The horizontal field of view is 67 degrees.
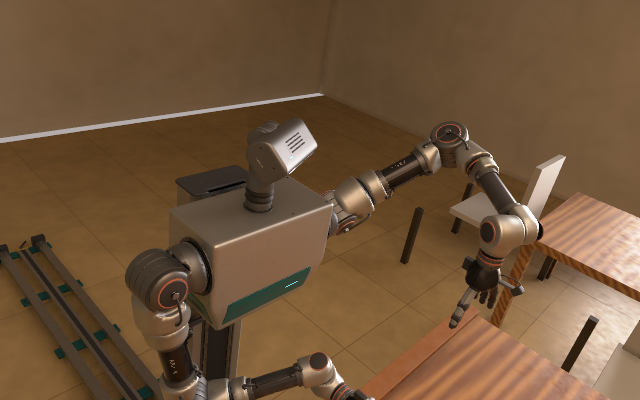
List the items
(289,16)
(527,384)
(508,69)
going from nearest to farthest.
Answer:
(527,384) → (508,69) → (289,16)

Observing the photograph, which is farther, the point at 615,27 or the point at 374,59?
the point at 374,59

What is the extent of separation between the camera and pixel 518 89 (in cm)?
485.6

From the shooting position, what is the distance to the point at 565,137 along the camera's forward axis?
15.300 feet

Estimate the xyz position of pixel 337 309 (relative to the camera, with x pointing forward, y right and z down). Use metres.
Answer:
(2.862, 0.104, 0.650)

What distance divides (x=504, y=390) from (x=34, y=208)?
3.12 m

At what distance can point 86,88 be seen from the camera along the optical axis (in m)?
4.41

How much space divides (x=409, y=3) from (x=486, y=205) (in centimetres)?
310.7

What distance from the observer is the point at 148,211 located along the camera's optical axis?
345.6 centimetres

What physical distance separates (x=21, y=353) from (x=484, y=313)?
2559 mm

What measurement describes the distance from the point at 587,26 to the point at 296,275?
4306mm

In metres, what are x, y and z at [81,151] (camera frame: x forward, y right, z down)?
(4.094, -2.024, -0.412)

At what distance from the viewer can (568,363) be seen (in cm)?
257.6

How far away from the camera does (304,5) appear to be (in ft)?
19.18

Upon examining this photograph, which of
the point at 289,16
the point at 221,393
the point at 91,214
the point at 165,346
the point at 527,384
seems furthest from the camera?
the point at 289,16

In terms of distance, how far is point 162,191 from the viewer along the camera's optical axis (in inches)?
146.86

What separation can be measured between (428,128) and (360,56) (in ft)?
4.28

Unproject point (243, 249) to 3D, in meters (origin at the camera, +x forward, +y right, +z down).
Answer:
(1.022, -0.162, 0.105)

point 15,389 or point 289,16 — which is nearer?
point 15,389

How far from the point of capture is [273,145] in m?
0.95

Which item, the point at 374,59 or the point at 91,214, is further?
the point at 374,59

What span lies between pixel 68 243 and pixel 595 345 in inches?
130.18

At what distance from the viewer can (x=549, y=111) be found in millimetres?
4705
